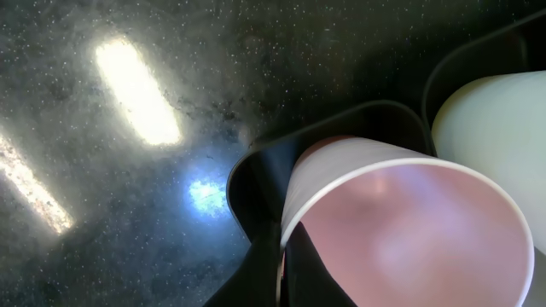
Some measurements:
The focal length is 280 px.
The point at column 248, row 58 vs the point at column 216, row 210: is the first one farther from the camera? Answer in JSON.

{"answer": false}

The point at column 104, row 27 vs the point at column 260, row 211: is the first one farther from the camera? Answer in JSON.

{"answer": false}

How much distance separates the camera from the point at column 319, row 32, in meters? Answer in JSON.

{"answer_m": 0.142}

I'd like the distance from the camera to the point at column 259, row 170. In meters, please. Answer in JSON.

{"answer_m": 0.159}

